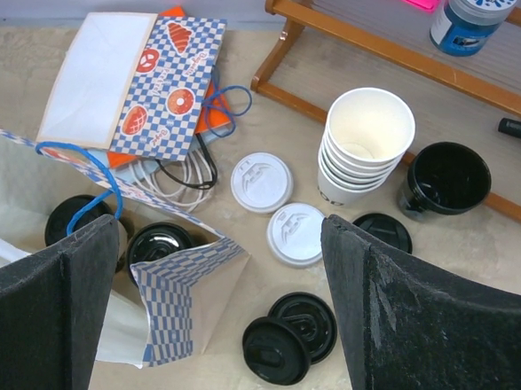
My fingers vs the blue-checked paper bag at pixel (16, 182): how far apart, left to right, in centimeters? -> left: 23 centimeters
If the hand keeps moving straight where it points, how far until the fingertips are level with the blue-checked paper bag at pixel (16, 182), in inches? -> around 7 inches
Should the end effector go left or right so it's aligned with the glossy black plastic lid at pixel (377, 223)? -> right
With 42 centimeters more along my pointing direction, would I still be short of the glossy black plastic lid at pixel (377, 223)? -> no
